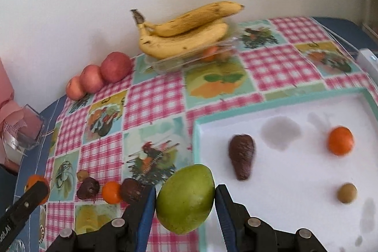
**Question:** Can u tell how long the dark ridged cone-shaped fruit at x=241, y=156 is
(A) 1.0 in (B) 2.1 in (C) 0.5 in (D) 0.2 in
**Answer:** (B) 2.1 in

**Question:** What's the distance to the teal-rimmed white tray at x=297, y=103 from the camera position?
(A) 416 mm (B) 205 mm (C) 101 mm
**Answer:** (B) 205 mm

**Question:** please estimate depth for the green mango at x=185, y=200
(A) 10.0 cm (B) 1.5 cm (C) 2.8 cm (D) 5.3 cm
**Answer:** (A) 10.0 cm

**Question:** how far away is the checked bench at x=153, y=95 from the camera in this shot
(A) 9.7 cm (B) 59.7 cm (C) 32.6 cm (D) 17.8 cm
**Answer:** (C) 32.6 cm

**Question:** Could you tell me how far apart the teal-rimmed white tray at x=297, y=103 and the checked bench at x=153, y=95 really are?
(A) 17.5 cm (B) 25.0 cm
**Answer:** (B) 25.0 cm

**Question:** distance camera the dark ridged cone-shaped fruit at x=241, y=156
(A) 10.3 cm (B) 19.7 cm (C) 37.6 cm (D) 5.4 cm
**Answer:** (B) 19.7 cm

